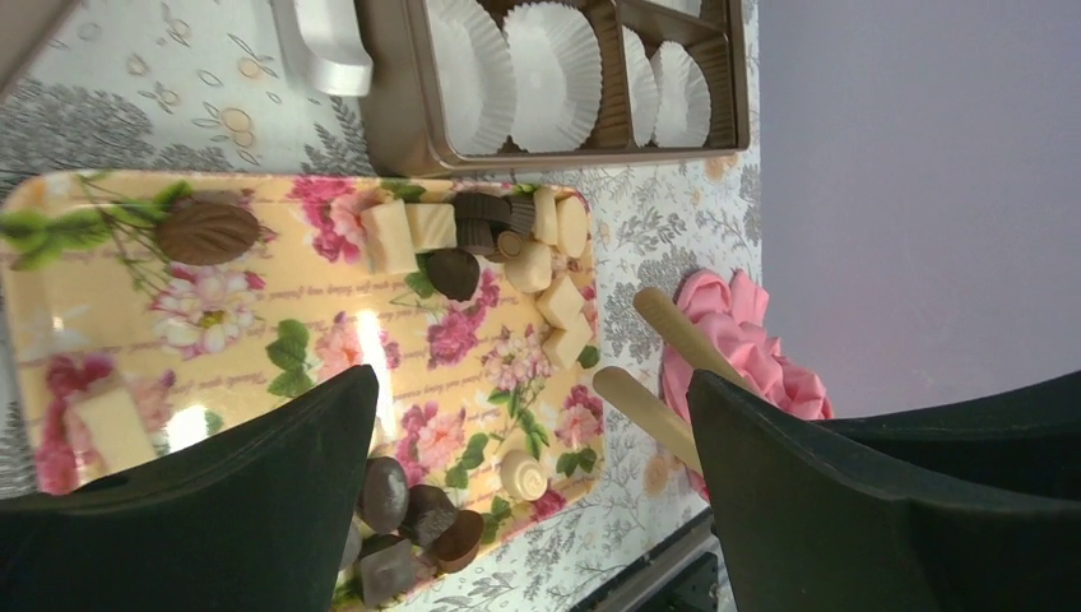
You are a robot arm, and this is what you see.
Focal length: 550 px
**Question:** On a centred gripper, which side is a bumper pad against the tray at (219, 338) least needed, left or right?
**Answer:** right

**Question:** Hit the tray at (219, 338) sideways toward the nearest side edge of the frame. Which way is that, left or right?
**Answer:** left

